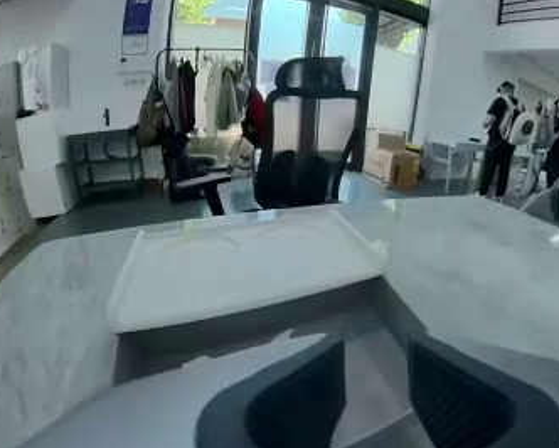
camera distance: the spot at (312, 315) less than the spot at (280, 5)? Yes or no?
yes
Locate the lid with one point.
(244, 266)
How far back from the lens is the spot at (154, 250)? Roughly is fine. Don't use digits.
eleven inches
